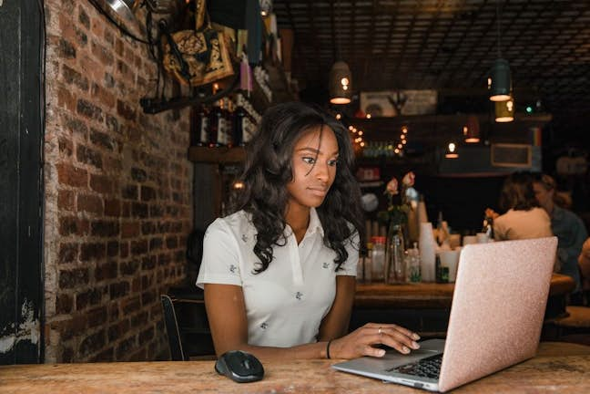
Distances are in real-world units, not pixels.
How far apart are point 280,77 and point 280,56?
9.7 inches

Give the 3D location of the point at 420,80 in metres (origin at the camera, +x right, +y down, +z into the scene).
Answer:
(1.56, -1.45, 8.01)

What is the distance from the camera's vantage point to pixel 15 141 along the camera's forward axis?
1854 mm

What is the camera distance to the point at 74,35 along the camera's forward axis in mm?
2230

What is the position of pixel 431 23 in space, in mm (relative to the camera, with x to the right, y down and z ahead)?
(1232, -1569, 5797)

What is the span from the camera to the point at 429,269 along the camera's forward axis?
3596 mm

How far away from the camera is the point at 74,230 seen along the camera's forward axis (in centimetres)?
222

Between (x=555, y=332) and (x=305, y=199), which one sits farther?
(x=555, y=332)

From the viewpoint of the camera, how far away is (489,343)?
1207 millimetres

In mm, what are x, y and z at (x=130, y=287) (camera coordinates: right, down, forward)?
(-734, 405, 2863)

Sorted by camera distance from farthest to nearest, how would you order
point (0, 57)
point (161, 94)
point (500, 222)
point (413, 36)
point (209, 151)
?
point (413, 36), point (500, 222), point (209, 151), point (161, 94), point (0, 57)

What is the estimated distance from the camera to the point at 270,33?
469 centimetres

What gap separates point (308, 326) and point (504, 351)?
0.90 meters

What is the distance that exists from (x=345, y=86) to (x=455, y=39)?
246 cm

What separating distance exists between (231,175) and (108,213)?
2.48 m

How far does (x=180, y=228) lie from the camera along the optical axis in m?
3.82

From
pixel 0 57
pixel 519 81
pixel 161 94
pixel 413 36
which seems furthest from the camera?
pixel 519 81

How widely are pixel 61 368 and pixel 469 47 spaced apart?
6.02m

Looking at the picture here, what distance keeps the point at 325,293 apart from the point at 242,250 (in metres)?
0.32

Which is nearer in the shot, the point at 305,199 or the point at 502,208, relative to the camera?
the point at 305,199

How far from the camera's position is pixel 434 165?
926 cm

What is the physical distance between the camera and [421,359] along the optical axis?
4.58 ft
